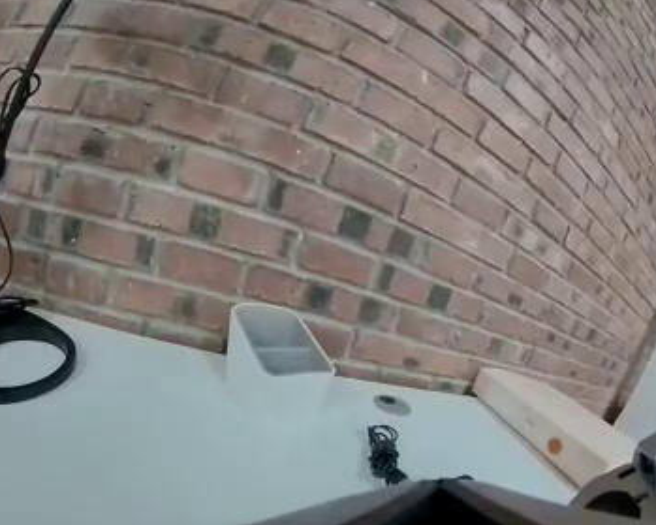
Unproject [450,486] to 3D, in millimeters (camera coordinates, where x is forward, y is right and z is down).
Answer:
(70, 37, 76)

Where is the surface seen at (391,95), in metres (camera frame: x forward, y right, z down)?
(0.405, 0.077, -0.249)

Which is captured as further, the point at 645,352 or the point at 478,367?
the point at 645,352

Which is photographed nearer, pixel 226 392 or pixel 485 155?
pixel 226 392

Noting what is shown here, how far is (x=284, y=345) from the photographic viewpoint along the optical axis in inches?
15.50

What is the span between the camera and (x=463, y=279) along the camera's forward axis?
459 millimetres

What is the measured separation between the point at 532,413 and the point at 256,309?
1.499 ft

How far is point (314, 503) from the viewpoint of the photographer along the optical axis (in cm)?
17.6

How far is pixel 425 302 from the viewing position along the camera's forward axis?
45.5 centimetres

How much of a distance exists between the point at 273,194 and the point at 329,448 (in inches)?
12.64

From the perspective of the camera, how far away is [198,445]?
0.219 metres

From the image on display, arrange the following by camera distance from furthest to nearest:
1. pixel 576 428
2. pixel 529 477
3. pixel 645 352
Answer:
pixel 645 352 → pixel 576 428 → pixel 529 477

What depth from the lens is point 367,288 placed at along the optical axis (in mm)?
440

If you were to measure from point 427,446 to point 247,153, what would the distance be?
1.440 ft

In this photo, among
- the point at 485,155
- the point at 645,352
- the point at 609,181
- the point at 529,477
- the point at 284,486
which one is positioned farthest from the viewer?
the point at 645,352

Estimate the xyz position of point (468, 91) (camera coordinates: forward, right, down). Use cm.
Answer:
(41.5, 20.2, -29.4)

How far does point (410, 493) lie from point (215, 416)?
0.250 m

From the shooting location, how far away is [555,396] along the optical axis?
16.35 inches

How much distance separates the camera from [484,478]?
0.220 meters

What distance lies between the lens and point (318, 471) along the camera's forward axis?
0.700 ft

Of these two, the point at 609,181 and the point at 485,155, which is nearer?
the point at 485,155

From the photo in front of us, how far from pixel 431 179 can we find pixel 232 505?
1.520 ft

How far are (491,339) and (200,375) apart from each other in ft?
1.654
